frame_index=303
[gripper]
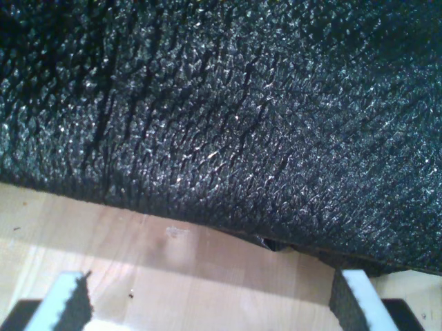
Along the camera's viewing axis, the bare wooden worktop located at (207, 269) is 340mm out.
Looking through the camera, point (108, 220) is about 342mm away.
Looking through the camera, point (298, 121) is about 281mm away.
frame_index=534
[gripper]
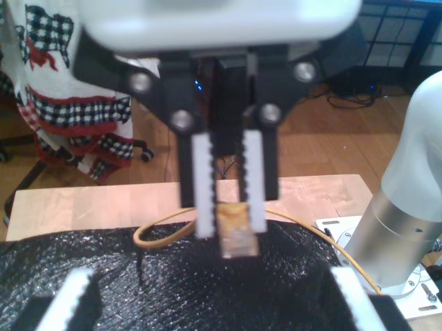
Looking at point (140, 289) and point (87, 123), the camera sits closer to point (140, 289).
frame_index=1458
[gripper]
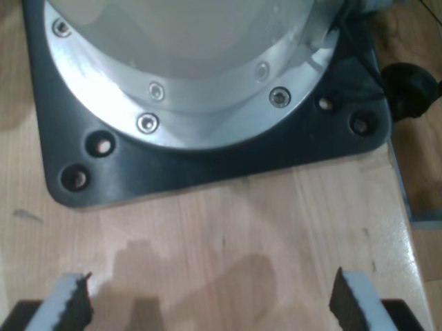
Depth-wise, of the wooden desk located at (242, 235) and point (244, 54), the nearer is point (244, 54).
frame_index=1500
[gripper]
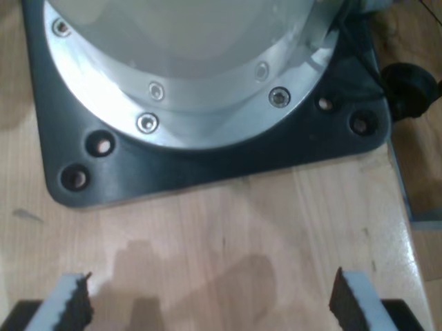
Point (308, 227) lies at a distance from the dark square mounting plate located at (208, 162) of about 50mm.
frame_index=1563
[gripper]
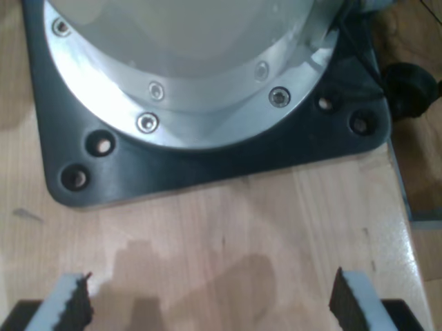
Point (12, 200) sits 179mm from the camera.
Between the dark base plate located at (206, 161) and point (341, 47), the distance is 75mm.
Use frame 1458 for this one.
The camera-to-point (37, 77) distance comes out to 179mm.
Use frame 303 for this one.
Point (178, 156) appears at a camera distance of 263mm.
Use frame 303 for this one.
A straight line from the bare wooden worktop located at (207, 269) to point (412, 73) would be 217mm long.
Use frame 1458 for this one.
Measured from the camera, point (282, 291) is 172mm away.
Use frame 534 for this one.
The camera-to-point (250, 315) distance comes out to 466mm.
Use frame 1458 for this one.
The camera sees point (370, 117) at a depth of 177mm.
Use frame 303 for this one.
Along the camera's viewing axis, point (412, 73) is 314mm out.
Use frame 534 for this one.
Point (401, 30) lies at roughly 2345mm from the camera.
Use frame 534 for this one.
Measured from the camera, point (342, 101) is 2381mm away.
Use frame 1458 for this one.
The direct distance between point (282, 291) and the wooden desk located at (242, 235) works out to 28mm.
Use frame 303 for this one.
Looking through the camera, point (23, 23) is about 288mm away.
